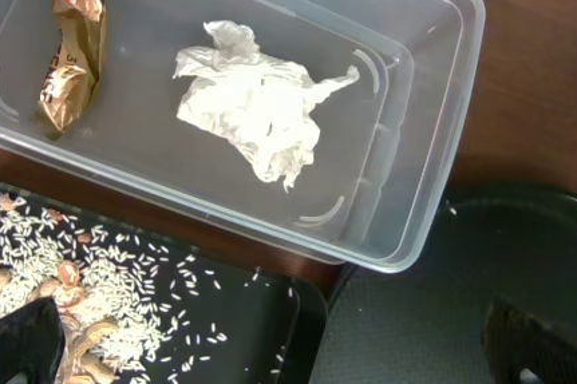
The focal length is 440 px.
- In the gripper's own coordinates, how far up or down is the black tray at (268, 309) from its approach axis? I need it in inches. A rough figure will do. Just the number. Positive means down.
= 7
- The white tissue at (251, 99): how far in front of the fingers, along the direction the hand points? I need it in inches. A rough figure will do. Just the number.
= 8
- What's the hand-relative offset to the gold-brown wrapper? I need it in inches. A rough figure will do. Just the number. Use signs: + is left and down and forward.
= 5, 0, 9
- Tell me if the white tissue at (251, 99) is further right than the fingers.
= nope
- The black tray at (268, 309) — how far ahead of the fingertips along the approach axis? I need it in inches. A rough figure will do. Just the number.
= 7
